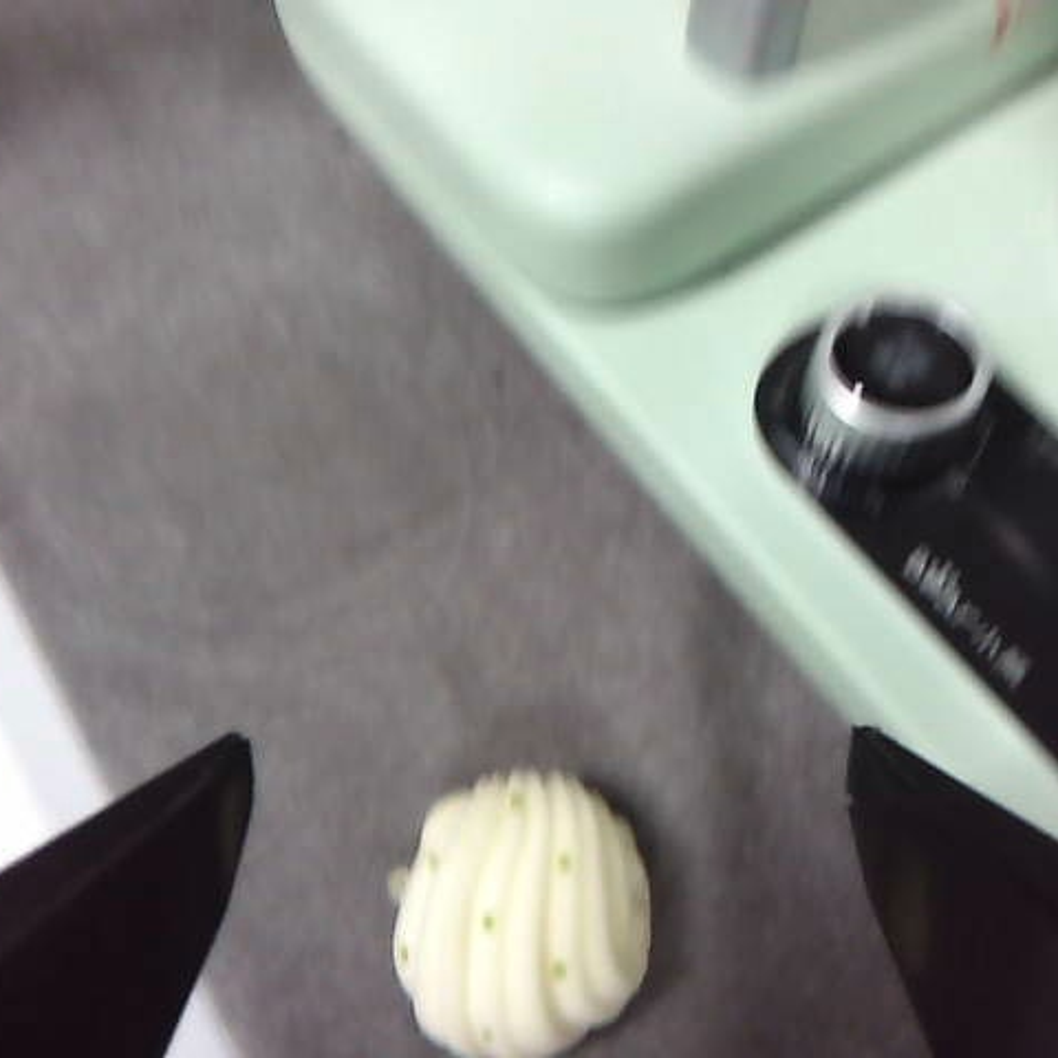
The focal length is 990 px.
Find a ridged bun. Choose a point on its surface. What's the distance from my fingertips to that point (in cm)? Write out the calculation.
Where the fingertips would meet: at (556, 764), depth ≈ 12.3 cm
Ridged bun: at (521, 904), depth ≈ 19.7 cm
Forward = object depth − fingertip depth = 19.7 − 12.3 = 7.4 cm
Right of the fingertips ≈ -0.6 cm
Down from the fingertips ≈ 4.5 cm
Total distance = √(forward² + right² + down²) = √(7.4² + (-0.6)² + 4.5²) = 8.7 cm
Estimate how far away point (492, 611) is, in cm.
25.5
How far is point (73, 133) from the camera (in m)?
0.339
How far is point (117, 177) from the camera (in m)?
0.329
